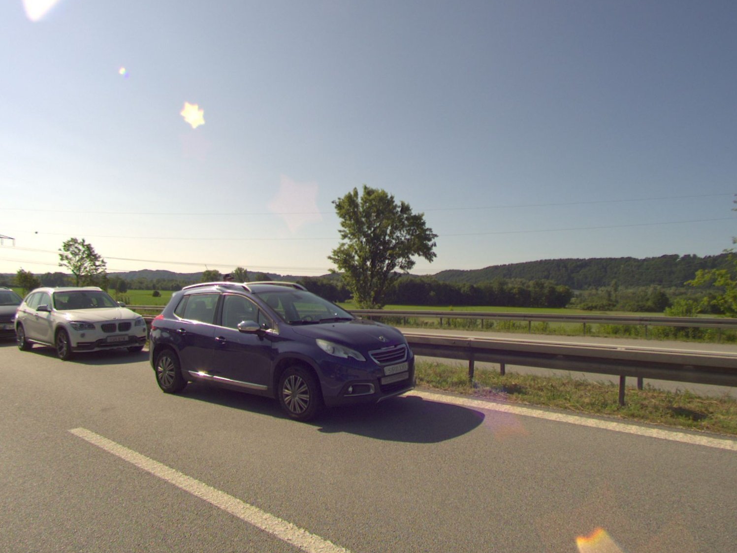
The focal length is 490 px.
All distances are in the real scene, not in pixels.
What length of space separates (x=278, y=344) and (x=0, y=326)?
11968mm

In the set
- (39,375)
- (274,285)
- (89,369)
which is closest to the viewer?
(274,285)

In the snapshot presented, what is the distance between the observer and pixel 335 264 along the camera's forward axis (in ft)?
98.5

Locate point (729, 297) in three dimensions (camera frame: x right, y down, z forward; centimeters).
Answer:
(1321, 74, 1910)

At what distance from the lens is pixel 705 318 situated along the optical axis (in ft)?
54.4

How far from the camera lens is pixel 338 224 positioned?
3255 cm

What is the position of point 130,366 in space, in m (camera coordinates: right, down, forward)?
(-4.58, 1.68, 9.12)

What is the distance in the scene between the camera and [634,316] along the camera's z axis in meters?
17.8

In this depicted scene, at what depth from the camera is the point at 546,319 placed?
64.4 ft

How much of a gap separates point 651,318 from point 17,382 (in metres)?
18.3

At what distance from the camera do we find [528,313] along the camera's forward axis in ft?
65.7

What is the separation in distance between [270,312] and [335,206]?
86.9 feet

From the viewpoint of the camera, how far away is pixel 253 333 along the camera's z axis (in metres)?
5.69

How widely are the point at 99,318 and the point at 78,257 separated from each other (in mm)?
61894

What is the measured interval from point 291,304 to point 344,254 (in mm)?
23380

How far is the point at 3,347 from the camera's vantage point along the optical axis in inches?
494

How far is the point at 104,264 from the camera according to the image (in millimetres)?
63207

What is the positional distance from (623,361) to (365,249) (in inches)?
982

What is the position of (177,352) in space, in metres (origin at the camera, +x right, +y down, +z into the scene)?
(-2.67, 1.04, 6.68)

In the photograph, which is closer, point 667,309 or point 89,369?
point 89,369

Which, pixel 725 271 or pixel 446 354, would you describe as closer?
pixel 446 354

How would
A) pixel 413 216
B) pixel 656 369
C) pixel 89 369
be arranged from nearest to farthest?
pixel 656 369 < pixel 89 369 < pixel 413 216

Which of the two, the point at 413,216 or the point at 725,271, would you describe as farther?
the point at 413,216
